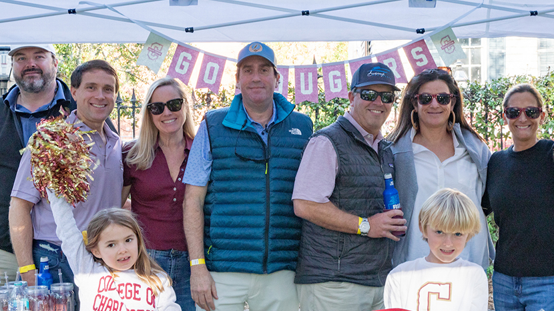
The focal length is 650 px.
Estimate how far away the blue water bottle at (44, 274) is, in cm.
312.5
